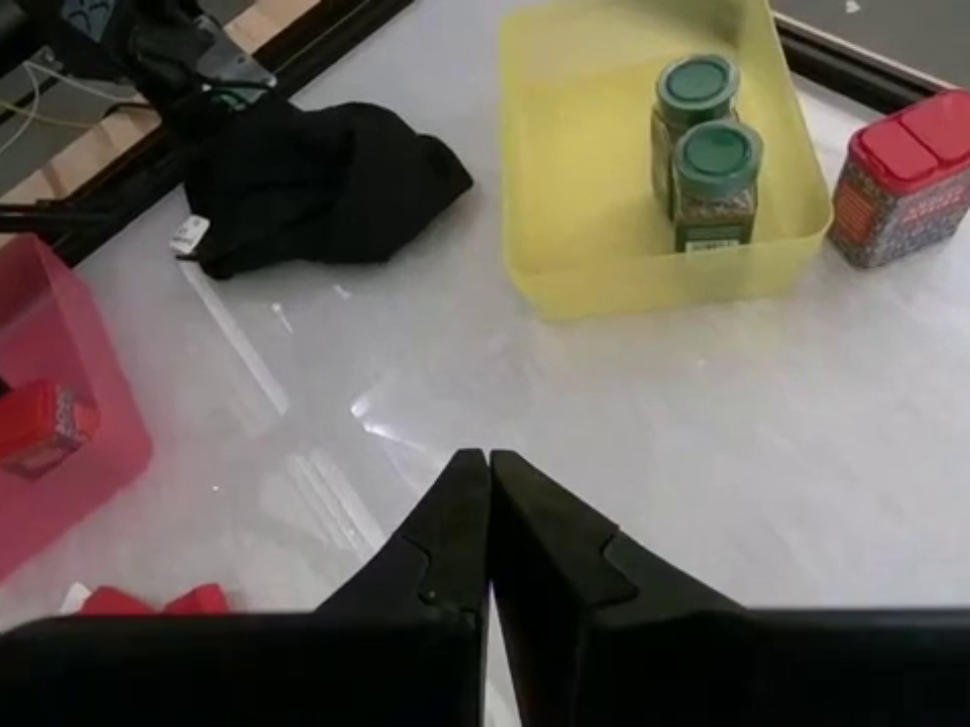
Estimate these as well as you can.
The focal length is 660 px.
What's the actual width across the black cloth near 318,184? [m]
Roughly 0.119 m

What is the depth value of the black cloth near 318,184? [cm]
Roughly 51.4 cm

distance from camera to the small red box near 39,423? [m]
Roughly 0.443 m

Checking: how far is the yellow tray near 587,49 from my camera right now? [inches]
Roughly 20.8 in

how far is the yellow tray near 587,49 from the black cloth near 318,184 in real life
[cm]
Roughly 24.4 cm

